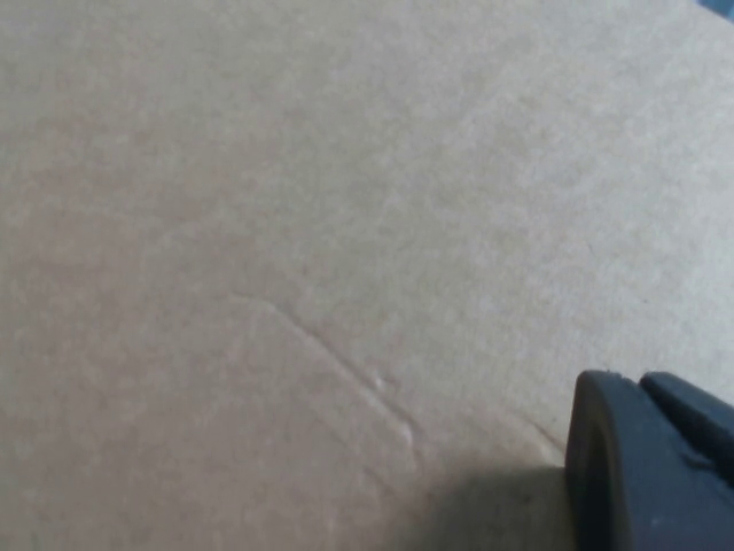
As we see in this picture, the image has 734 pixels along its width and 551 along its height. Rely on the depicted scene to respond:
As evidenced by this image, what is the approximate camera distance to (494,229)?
0.565 ft

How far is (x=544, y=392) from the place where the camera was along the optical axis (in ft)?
0.481

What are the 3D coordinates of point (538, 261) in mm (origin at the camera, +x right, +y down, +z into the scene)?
(43, -6, 168)

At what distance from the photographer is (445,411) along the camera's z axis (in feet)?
0.463

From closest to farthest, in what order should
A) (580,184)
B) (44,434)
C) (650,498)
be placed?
(650,498)
(44,434)
(580,184)

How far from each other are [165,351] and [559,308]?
88mm

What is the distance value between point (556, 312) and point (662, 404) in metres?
0.057

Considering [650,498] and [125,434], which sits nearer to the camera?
[650,498]

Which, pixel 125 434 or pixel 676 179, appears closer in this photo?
pixel 125 434

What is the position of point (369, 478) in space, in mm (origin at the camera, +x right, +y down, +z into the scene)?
(2, 36, 131)

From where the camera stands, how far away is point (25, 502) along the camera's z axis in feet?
0.399

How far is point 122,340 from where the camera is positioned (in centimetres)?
14.2

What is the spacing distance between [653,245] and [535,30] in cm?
8.7

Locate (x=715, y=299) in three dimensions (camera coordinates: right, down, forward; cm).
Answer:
(8.5, 0.3, 16.8)

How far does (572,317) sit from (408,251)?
4.0 cm

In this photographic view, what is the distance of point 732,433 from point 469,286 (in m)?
0.074

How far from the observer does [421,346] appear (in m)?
0.149

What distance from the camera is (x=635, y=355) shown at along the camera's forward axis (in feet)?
0.511

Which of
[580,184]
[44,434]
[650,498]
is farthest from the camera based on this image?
[580,184]

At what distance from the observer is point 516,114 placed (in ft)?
0.651

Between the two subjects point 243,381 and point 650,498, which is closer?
point 650,498

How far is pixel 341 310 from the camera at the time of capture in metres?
0.152

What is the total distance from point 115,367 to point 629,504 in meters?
0.099
